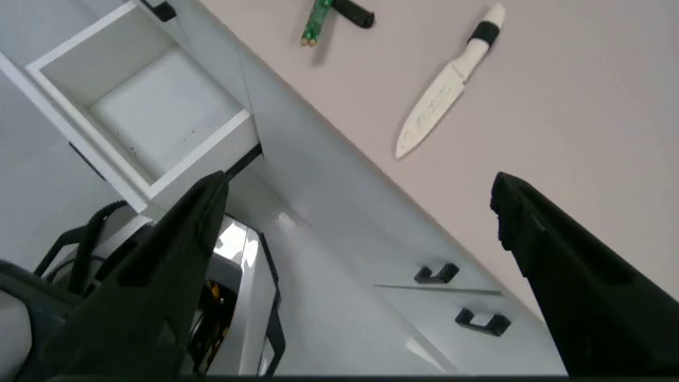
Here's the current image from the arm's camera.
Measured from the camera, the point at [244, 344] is 0.778 m away.
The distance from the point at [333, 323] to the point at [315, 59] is 0.814 m.
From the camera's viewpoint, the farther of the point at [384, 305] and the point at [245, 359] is the point at [384, 305].
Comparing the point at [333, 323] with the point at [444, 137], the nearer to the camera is the point at [444, 137].
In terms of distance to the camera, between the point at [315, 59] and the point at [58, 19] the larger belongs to the point at [58, 19].
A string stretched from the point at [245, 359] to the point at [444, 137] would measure 0.685 m.
